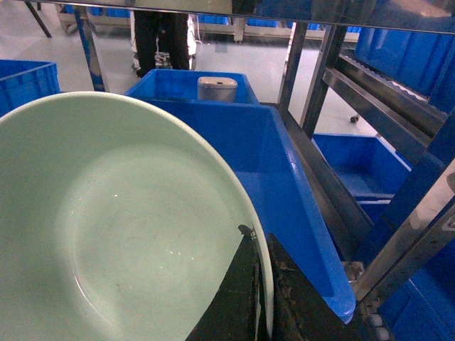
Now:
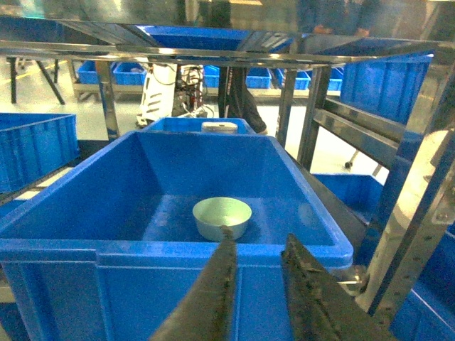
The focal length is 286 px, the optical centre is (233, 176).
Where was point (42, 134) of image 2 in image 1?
[16, 89]
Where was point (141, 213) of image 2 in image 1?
hidden
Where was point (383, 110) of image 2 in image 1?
[404, 74]
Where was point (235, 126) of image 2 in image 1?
[235, 84]
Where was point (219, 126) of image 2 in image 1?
[217, 83]
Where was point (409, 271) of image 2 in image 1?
[406, 268]
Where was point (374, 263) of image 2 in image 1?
[372, 264]
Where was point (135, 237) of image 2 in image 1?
hidden
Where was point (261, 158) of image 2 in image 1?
[261, 132]
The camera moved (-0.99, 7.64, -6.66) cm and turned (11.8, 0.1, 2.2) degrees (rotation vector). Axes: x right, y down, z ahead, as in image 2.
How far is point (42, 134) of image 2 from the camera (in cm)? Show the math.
In image 1: (16, 89)
Lens distortion: small
Corrected for the turn = (16, 89) rotated by (-11.8, -0.1, -2.2) degrees = (21, 158)
Disparity in y = 158 − 134 = 24 px
Pixels from centre = 158 − 176 = -18 px
Depth = (focal length × move down − pixels from centre × move ahead) ÷ disparity = (286 × 7.64 − (-18) × (-6.66)) ÷ 24 = (2185.04 − 119.88) ÷ 24 = 2065.16 ÷ 24 = 86.0 cm
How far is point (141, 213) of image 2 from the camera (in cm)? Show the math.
In image 1: hidden, so can't triangulate
Depth by eye ≈ 65.5 cm
